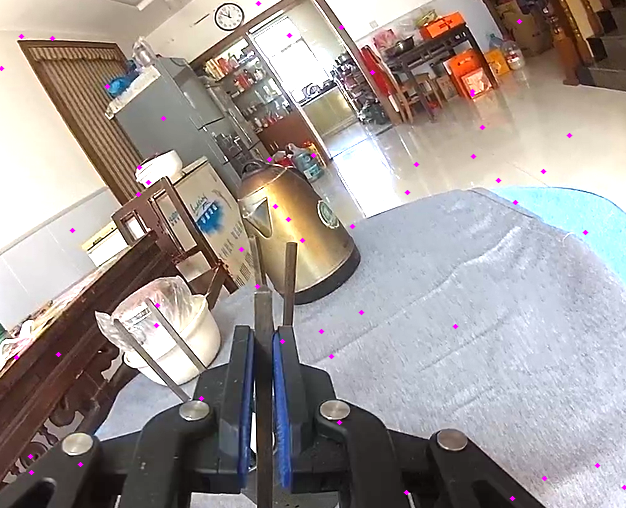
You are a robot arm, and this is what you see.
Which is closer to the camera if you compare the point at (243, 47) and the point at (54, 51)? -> The point at (54, 51).
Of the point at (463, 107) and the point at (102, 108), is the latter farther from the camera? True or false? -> False.
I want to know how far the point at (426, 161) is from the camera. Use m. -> 2.43 metres.
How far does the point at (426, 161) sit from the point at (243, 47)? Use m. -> 2.53 metres.
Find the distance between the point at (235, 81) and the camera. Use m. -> 3.79 metres.
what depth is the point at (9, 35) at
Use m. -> 1.61 metres.
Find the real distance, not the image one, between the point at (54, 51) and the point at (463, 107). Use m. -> 3.44 metres.
